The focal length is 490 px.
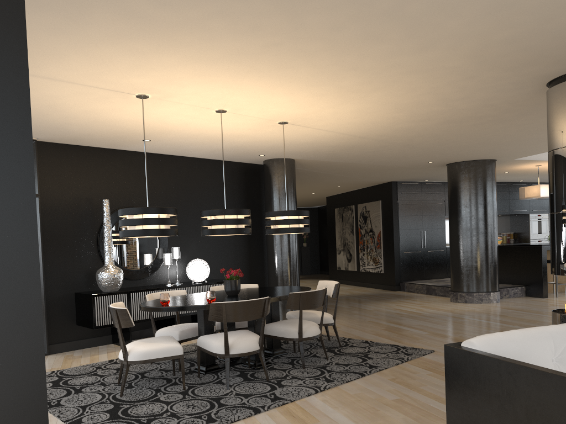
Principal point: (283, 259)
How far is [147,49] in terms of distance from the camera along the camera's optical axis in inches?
138

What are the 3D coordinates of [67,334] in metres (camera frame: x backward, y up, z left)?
(-6.43, -1.00, 2.83)

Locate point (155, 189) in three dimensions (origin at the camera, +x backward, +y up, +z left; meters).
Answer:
(-7.30, 1.03, 1.91)

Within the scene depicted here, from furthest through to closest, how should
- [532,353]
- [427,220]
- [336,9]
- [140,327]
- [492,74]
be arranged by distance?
[427,220], [140,327], [492,74], [336,9], [532,353]

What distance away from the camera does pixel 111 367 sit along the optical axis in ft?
17.6

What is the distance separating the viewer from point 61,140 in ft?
20.4

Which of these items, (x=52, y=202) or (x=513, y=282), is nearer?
(x=52, y=202)

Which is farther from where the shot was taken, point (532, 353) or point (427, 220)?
point (427, 220)

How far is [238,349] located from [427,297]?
707 centimetres

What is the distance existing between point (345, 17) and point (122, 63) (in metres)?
1.74

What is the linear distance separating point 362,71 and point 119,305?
3.07 metres

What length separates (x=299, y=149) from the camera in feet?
24.5

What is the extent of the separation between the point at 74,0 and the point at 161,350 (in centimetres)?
277

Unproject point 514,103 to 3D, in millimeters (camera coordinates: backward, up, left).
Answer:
(-5363, 1708, -2543)

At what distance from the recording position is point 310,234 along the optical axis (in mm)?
19867

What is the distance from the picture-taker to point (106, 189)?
267 inches

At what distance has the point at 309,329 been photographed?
5119 millimetres

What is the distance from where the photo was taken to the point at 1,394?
1.29 meters

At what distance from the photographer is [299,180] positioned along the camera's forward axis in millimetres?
11256

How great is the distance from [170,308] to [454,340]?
3.61 metres

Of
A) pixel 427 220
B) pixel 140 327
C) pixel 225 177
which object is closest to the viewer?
pixel 140 327

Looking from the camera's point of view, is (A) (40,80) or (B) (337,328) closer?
(A) (40,80)

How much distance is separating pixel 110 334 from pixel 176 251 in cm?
149
